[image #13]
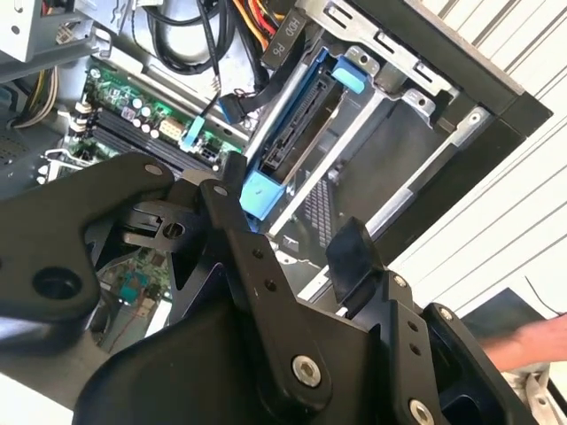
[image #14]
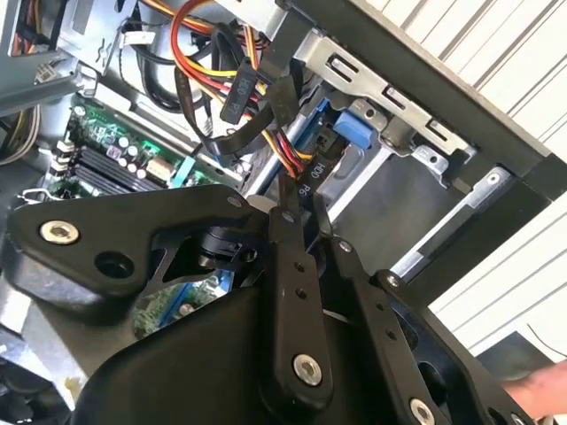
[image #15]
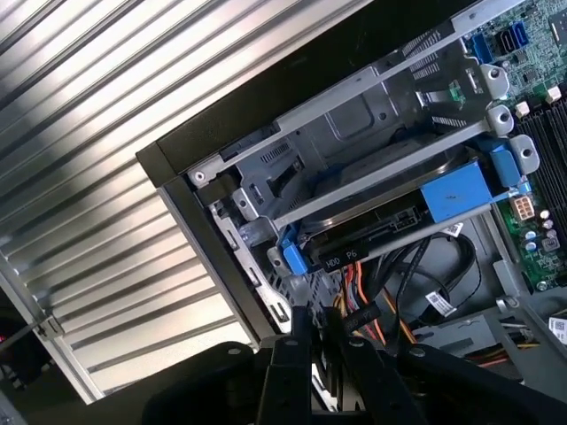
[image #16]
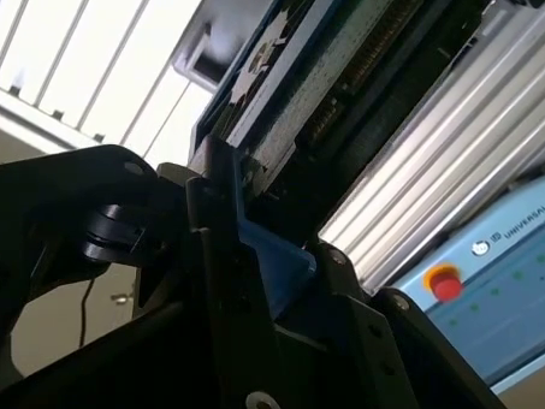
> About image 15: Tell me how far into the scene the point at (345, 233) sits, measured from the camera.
18.1 cm
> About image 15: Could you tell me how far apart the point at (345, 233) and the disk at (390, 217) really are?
2.3 cm
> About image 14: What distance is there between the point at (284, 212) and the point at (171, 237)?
4.6 cm
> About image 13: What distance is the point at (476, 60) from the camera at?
14.5 cm
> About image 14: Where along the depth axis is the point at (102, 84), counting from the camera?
29.3 cm
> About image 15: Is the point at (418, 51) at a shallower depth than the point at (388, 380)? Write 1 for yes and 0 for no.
0
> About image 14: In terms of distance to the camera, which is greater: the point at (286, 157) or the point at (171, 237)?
The point at (286, 157)
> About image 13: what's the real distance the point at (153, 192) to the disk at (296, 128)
10.8 cm
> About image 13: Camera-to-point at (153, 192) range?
9.6 cm
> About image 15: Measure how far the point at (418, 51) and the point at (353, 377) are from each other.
12.3 cm
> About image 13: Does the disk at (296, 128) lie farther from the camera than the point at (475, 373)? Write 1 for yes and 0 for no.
1
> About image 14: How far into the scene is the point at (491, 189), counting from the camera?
14.9 cm
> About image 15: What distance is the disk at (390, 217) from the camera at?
17.4 cm
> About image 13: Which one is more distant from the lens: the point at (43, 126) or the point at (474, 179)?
The point at (43, 126)
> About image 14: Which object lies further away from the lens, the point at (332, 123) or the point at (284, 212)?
The point at (332, 123)
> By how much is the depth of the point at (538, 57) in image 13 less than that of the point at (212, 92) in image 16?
10.6 cm
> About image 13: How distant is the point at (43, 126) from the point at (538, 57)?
46.8 cm
